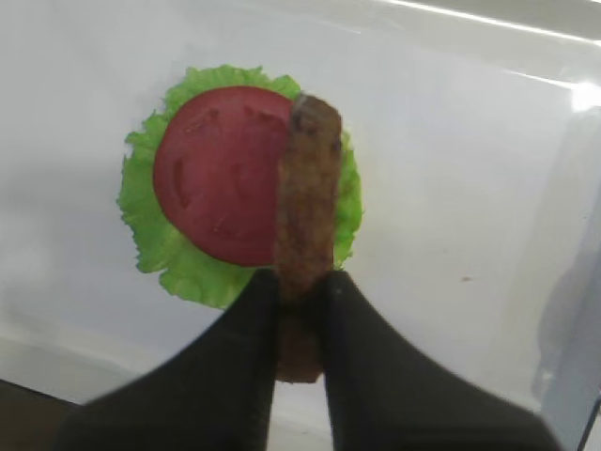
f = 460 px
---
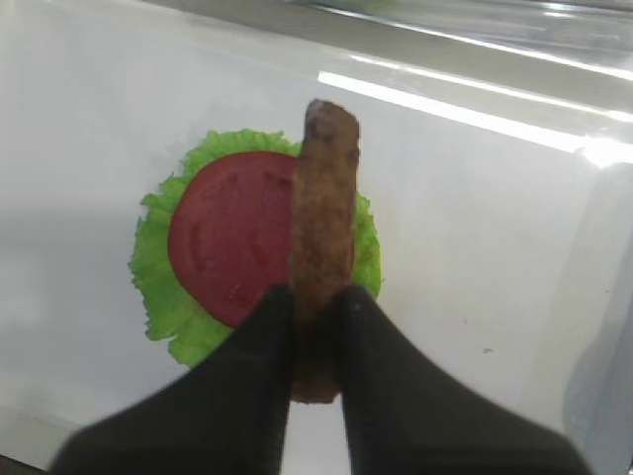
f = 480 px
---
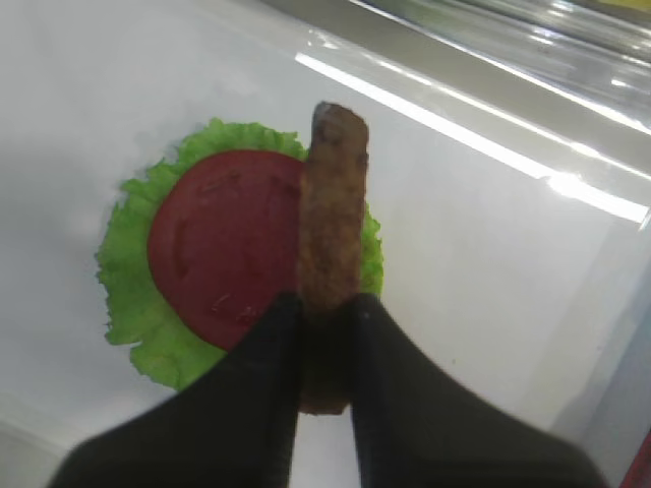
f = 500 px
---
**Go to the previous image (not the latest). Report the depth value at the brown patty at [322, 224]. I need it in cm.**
11.1 cm

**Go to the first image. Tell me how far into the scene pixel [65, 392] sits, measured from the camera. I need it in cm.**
24.8 cm

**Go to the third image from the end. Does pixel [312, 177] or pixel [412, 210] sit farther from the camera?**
Pixel [412, 210]

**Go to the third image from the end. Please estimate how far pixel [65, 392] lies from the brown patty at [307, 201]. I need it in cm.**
21.1 cm

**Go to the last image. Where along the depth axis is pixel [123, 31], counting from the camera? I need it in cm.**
22.4 cm

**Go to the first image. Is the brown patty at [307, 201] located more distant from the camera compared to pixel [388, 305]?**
Nope

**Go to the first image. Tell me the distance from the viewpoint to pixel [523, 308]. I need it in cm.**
23.3 cm

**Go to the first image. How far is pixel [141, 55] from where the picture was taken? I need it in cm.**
24.2 cm

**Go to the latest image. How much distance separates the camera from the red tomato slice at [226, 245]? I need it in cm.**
20.3 cm

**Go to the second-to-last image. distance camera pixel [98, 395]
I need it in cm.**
26.4 cm

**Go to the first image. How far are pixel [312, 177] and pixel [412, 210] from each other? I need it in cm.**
13.3 cm

